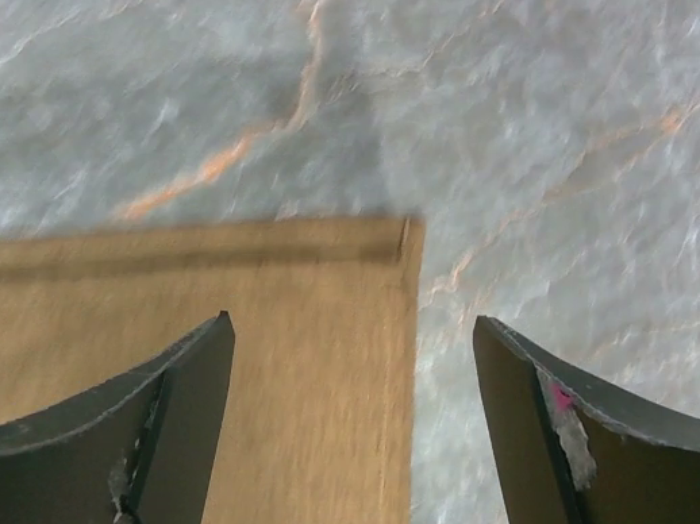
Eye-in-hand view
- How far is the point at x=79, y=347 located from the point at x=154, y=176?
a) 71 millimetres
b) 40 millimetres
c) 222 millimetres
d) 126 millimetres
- a
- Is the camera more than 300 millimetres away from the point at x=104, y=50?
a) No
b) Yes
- a
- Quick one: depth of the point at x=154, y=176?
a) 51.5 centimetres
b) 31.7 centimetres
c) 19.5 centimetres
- c
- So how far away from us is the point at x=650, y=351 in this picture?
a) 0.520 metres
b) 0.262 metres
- b
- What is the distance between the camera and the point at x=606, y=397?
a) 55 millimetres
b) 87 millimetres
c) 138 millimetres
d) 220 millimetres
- b
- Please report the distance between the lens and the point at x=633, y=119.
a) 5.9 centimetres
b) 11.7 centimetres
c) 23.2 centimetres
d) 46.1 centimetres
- c
